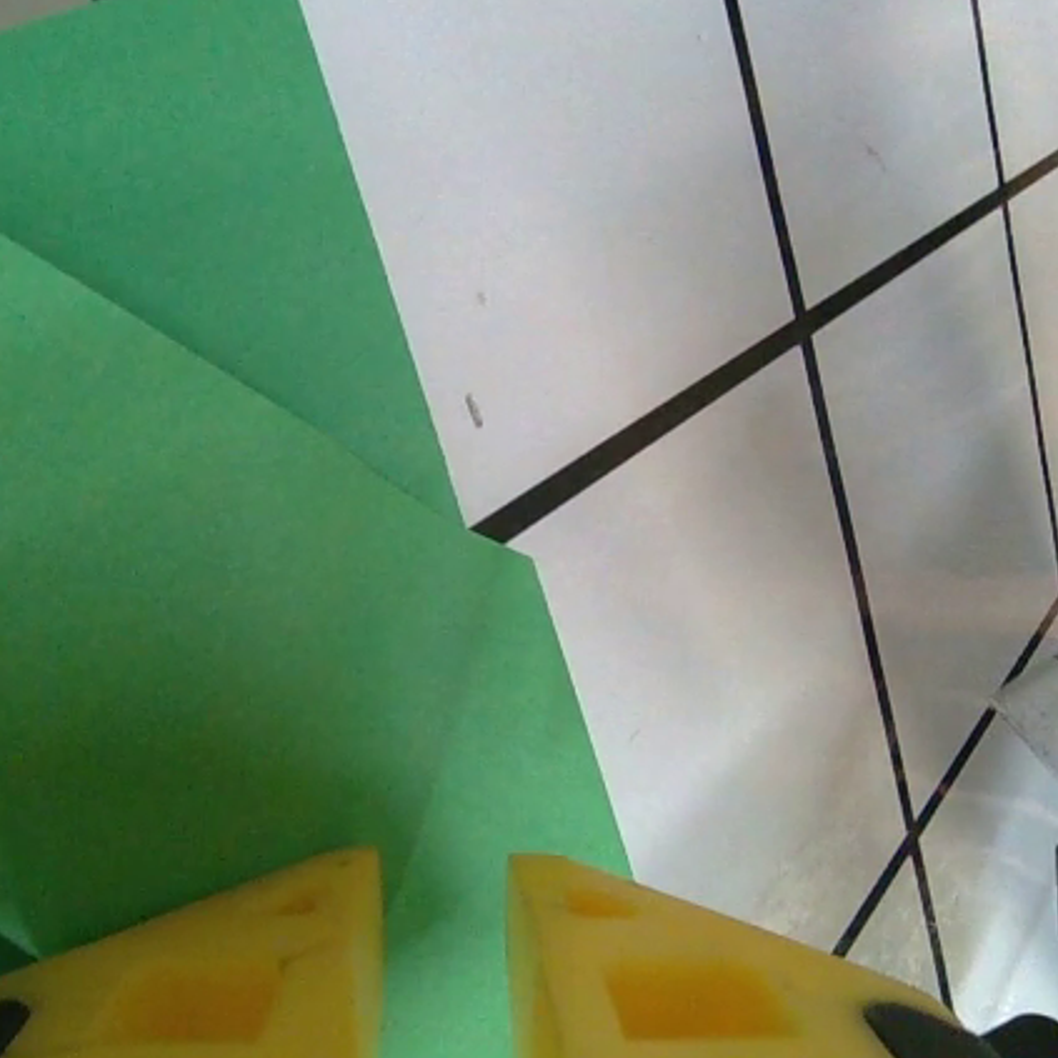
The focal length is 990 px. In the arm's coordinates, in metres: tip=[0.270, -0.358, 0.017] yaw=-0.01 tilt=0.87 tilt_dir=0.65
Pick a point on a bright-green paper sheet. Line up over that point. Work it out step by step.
Bright-green paper sheet: pixel (81, 634)
Spot straight below the gripper: (407, 890)
Offset right in the image: about -0.034 m
Offset up in the image: about 0.027 m
Image right, in the arm's axes = (cos(yaw), sin(yaw)) = (cos(-0.01), sin(-0.01)) = (1.000, -0.010)
Image up, in the arm's axes = (-sin(yaw), cos(yaw)) = (0.010, 1.000)
Move = offset right * image right + offset up * image up = -0.034 * (1.000, -0.010) + 0.027 * (0.010, 1.000) = (-0.034, 0.027) m
Goal = tip + move = (0.270, -0.358) + (-0.034, 0.027) = (0.236, -0.331) m
Distance to move = sqrt((-0.034)^2 + 0.027^2) = 0.043 m
Lined up before the move (within 0.02 m)? 0.043 >= 0.02, so no
